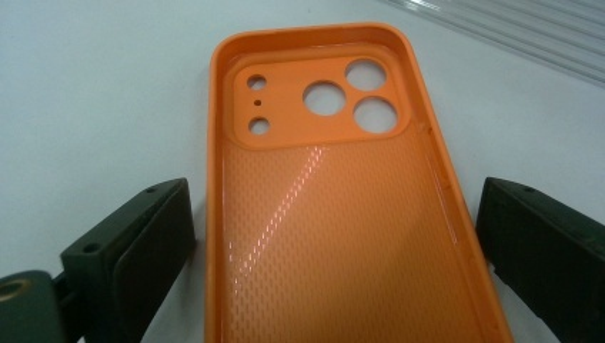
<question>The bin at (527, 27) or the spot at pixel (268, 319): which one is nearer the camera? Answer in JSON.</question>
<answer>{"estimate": "spot at pixel (268, 319)"}</answer>
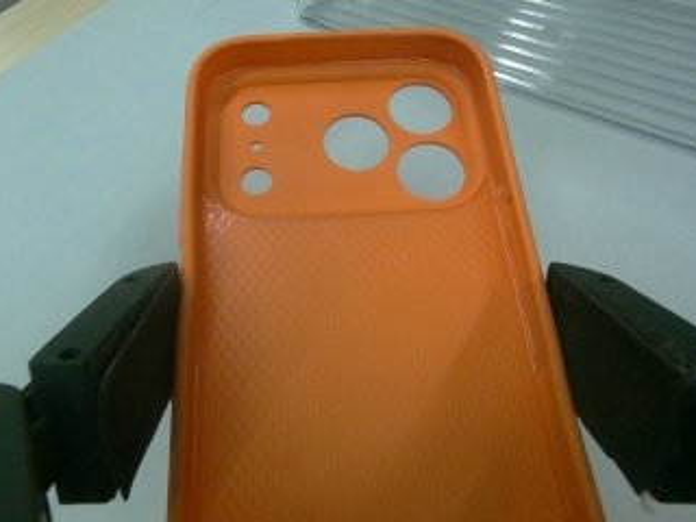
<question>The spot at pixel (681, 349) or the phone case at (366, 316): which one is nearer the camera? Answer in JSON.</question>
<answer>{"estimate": "spot at pixel (681, 349)"}</answer>
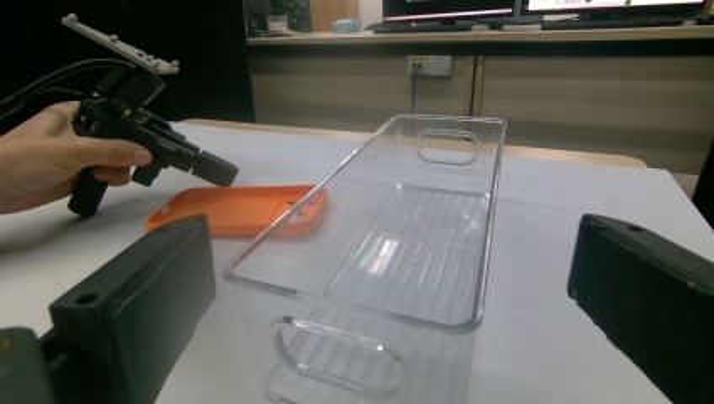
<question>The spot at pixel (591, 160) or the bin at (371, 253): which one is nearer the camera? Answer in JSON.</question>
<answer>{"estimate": "bin at (371, 253)"}</answer>
